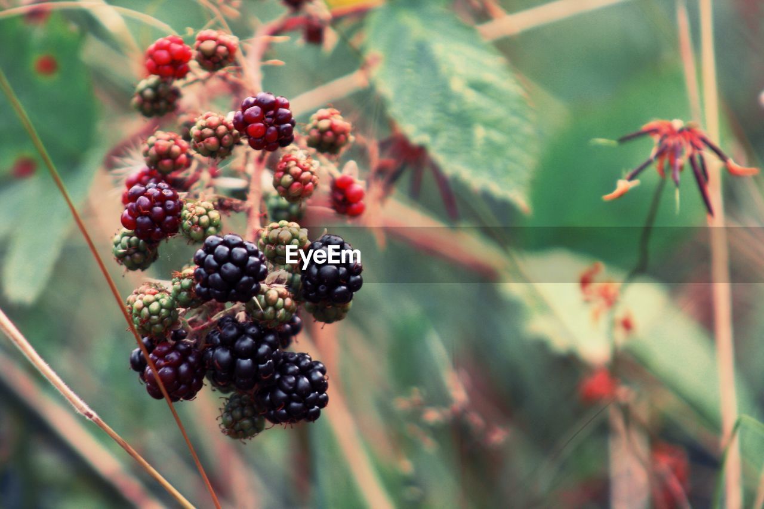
Q: Distance, the cluster of berries at pixel (232, 268) to pixel (485, 17)? Tell me briefly.
A: I'd say 0.170 m.
Q: I want the one farther from the camera, the cluster of berries or pixel (418, 82). Tell me briefly.
A: Pixel (418, 82) is more distant.
Q: What's the distance to the ripe black blackberry at pixel (240, 354) from the camera position? Tell me briefly.
A: Somewhere near 0.182 m.
Q: What's the depth of the green berry at pixel (152, 309) in this frame? Tell me briefly.
A: 0.182 m or so.
Q: Depth reading at the spiky red flower at pixel (676, 155)? Tell me briefly.
A: Approximately 0.233 m.
Q: Pixel (615, 251) vs the red berry at pixel (265, 122), which is nearer the lens? Tell me briefly.
A: The red berry at pixel (265, 122).
Q: Guess how far pixel (485, 17) is from the lens. Tell me briefly.
A: Estimated at 0.307 m.
Q: camera to pixel (653, 429) distance pls
Tell me briefly.
A: Looks like 0.322 m.
